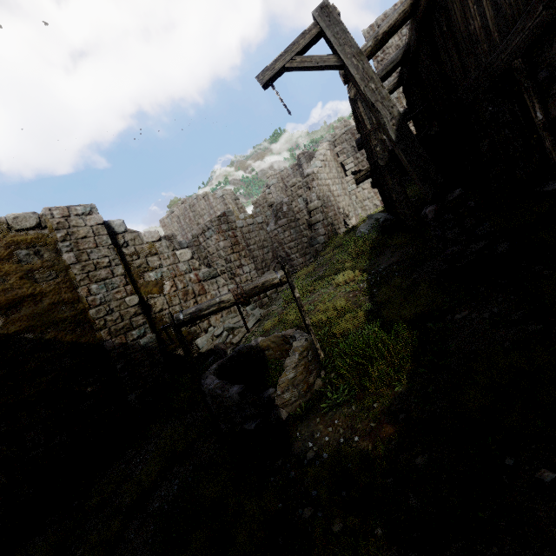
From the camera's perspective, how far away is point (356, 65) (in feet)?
14.2

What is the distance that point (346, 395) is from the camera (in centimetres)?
357

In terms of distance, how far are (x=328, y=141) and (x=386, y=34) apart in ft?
53.1

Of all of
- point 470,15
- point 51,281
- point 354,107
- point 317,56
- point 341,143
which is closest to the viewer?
point 317,56

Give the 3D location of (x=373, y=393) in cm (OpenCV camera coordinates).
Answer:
(115, 141, 337)

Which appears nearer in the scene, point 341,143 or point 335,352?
point 335,352

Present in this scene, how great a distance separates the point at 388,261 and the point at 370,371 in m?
4.88

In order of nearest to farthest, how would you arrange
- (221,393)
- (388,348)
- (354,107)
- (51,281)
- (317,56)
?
1. (388,348)
2. (221,393)
3. (317,56)
4. (51,281)
5. (354,107)

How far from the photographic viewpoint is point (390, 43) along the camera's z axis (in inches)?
716

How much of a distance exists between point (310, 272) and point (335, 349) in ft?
26.9

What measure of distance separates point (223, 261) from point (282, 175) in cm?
2295

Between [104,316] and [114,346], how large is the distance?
88cm

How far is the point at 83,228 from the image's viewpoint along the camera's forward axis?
810cm

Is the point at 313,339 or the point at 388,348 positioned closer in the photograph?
the point at 388,348

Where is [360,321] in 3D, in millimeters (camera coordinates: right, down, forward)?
(1519, 787, 5090)

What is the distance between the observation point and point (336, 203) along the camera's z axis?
21047 mm

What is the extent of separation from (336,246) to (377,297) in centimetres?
982

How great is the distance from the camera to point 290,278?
4.79m

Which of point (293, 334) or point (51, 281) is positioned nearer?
point (293, 334)

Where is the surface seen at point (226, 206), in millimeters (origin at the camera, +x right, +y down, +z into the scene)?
(-4747, -6582, 25531)

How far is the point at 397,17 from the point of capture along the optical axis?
724 cm

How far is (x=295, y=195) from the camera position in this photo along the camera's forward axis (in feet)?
67.9

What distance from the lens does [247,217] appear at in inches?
958
